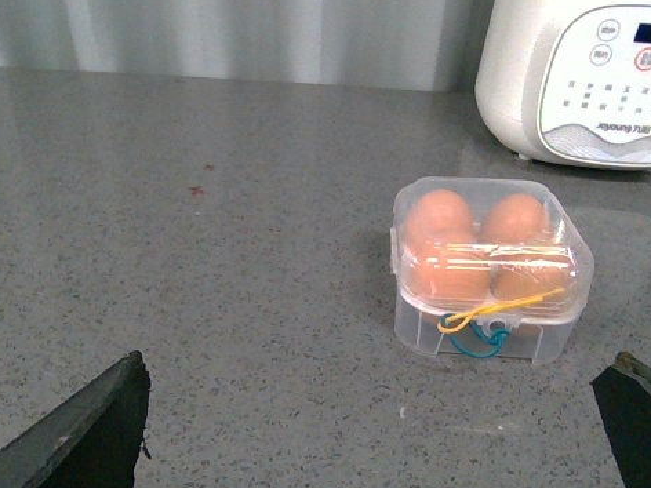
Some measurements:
Prompt: how far away is the box near <490, 273> from the camera in this shot
Report lengths in millimeters. No need to be exact.
Response: Close to 276 mm.

Prompt: When you look at this photo, can you tell me which of the two, the spot at pixel <10, 445> or the spot at pixel <589, 91>, is positioned farther away from the camera that took it?
Response: I think the spot at pixel <589, 91>.

Prompt: Can you tell how far the spot at pixel <584, 441> is from the camera in millimeters? No need to be exact.
Response: 249 mm from the camera.

Prompt: What distance is the spot at pixel <433, 221> from the camera at in millimeters? No need to be exact.
Response: Its depth is about 313 mm.

Prompt: What is the depth value of the spot at pixel <251, 454> in millimeters? No need to be exact.
Response: 235 mm, roughly.

